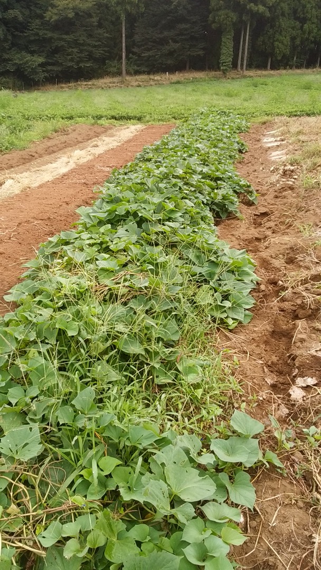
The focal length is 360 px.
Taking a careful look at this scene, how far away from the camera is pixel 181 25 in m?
35.2

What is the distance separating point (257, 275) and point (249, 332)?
0.73 meters

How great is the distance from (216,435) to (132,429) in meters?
0.44

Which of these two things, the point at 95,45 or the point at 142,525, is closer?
the point at 142,525

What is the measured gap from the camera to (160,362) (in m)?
2.14

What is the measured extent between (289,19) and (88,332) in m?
39.8

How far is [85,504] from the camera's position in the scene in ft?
4.61

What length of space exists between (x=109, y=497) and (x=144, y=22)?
4441 centimetres

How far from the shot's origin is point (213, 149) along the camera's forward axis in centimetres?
632

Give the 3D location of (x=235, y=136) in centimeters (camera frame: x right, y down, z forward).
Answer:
(170, -334, 808)

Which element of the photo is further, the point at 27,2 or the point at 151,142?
the point at 27,2

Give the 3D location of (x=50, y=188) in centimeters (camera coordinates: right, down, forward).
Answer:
(-182, -160, 591)

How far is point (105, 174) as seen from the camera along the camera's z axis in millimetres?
6516

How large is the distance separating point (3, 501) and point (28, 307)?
45.6 inches

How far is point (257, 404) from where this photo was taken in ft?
6.61

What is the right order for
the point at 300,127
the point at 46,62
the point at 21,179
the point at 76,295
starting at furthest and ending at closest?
the point at 46,62 → the point at 300,127 → the point at 21,179 → the point at 76,295

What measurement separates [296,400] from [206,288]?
1.00 m

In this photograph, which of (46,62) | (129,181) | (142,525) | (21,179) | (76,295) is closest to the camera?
(142,525)

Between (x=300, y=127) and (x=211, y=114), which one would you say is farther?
(x=211, y=114)

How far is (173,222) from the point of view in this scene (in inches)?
128

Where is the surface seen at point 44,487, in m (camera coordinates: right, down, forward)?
(-0.49, 0.86, 1.52)

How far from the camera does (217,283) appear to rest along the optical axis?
283 cm

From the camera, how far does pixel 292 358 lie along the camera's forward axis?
90.1 inches
